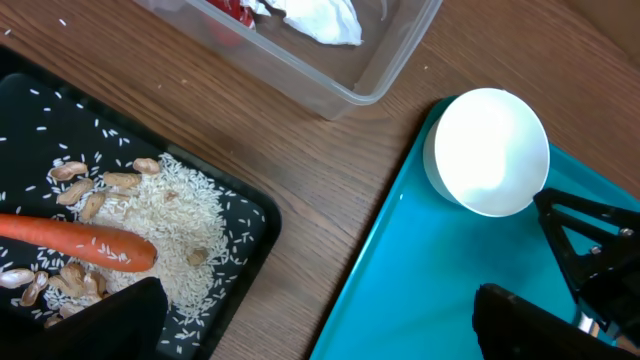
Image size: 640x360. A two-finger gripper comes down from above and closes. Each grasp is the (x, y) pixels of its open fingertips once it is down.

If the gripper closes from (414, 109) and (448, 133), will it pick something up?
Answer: Yes

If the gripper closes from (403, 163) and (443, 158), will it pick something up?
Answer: Yes

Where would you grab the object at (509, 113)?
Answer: [[455, 88], [463, 121]]

